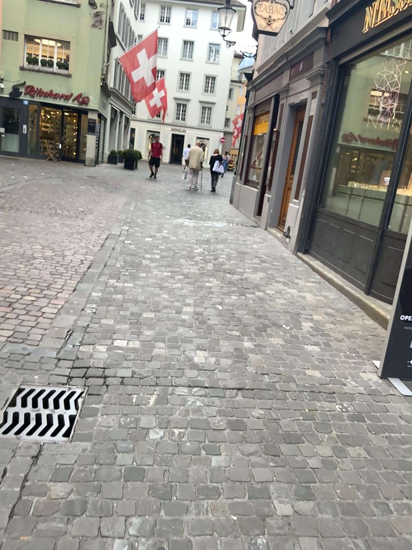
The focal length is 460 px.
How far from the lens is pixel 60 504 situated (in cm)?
176

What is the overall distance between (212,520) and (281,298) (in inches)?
120

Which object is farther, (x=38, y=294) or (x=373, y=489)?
(x=38, y=294)

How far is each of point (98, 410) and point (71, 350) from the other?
758mm

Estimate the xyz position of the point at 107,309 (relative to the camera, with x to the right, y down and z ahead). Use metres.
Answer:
(-0.81, 0.33, 3.80)

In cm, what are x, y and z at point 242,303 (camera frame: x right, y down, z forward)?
(35, 32, 436)

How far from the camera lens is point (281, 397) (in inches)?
108

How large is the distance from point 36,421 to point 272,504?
120 centimetres

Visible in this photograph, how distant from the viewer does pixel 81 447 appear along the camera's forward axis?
6.91 ft

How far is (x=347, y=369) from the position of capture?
3.20m

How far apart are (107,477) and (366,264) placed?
3728 millimetres

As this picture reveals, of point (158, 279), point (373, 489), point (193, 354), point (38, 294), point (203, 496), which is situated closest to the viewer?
point (203, 496)

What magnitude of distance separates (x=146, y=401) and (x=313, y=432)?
3.01ft

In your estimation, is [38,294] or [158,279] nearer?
[38,294]

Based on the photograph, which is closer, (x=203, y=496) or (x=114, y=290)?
(x=203, y=496)

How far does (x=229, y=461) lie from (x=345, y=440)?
67 centimetres

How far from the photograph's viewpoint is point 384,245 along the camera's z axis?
458 cm

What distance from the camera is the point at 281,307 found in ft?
14.4

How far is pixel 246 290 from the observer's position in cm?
477

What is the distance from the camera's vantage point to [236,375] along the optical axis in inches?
116

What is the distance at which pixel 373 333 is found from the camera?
4008mm

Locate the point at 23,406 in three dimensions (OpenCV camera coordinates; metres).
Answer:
(-0.94, 0.71, 2.38)

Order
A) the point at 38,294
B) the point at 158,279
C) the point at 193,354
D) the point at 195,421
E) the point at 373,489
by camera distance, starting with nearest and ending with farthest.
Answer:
the point at 373,489
the point at 195,421
the point at 193,354
the point at 38,294
the point at 158,279
